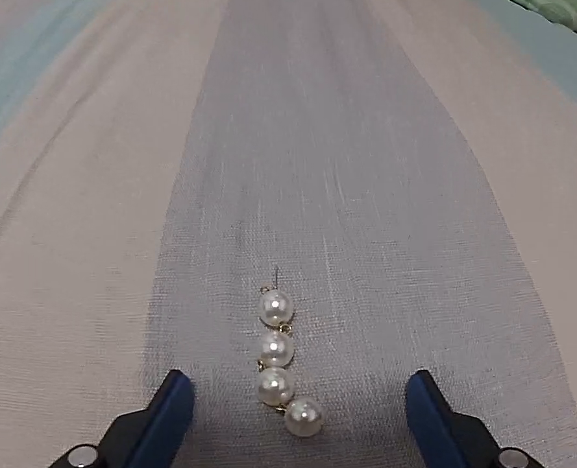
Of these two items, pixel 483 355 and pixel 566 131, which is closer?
pixel 483 355

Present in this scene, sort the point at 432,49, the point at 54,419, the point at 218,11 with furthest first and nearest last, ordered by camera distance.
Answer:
1. the point at 218,11
2. the point at 432,49
3. the point at 54,419

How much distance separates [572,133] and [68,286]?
30.4 centimetres

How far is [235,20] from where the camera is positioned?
31.0 cm

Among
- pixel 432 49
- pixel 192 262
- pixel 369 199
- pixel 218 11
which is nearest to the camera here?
pixel 192 262

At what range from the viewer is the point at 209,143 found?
7.66 inches

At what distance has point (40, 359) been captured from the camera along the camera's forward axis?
0.12 metres

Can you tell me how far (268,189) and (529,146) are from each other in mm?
156

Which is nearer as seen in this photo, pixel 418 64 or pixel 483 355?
pixel 483 355

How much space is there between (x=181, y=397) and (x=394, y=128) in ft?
0.55

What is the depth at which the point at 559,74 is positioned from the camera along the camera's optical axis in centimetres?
28.5

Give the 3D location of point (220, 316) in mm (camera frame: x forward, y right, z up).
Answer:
(133, -23, -28)

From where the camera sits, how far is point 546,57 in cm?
30.9

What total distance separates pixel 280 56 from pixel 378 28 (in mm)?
104

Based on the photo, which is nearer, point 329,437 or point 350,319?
point 329,437

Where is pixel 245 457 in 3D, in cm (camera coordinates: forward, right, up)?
(10.3, -1.3, -6.5)

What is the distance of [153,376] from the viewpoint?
119 mm

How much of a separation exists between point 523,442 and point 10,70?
1.470 ft

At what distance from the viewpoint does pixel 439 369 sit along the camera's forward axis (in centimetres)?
12.1

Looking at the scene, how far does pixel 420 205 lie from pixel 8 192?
211mm

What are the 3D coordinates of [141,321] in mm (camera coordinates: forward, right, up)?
(132, -52, -30)

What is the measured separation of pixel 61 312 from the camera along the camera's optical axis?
0.13 metres

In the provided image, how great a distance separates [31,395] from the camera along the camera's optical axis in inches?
4.38
